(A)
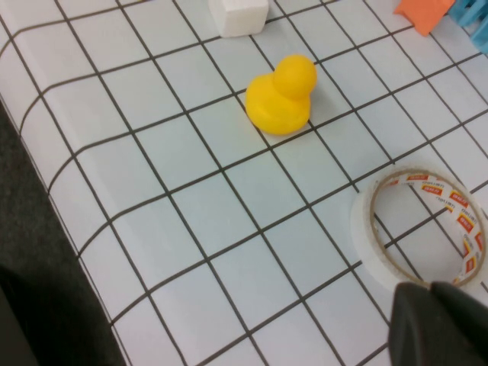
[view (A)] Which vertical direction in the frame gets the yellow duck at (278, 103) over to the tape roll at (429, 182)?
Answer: down
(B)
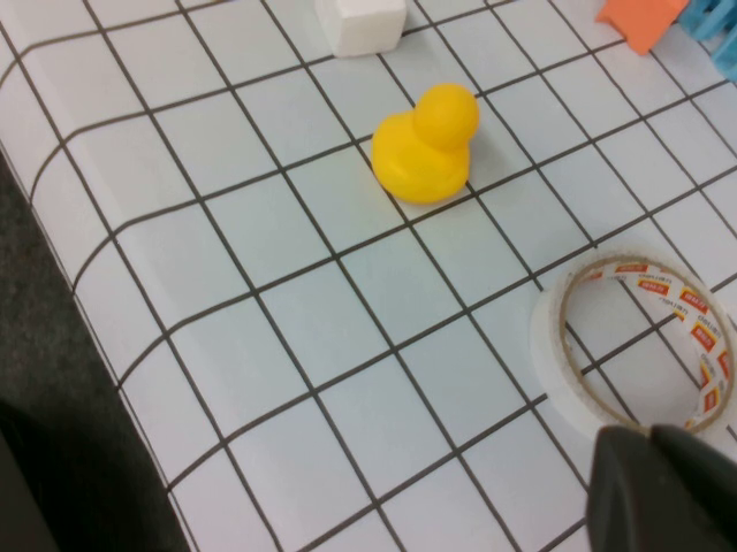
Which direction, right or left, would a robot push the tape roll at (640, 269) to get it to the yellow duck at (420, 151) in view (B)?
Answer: left
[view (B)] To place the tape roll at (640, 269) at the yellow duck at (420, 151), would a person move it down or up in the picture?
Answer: up
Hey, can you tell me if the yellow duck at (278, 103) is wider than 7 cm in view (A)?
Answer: no
